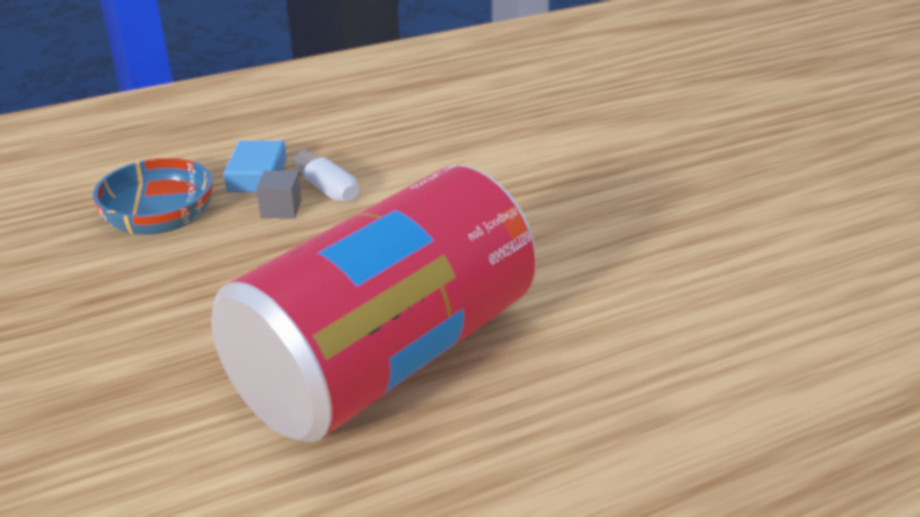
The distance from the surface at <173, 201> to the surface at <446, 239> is 197 mm.
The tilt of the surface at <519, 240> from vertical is 26 degrees.
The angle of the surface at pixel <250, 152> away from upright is 90 degrees.
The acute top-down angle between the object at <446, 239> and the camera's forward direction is 43 degrees.
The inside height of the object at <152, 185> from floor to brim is 11 mm.
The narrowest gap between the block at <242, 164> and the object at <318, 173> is 6 mm.
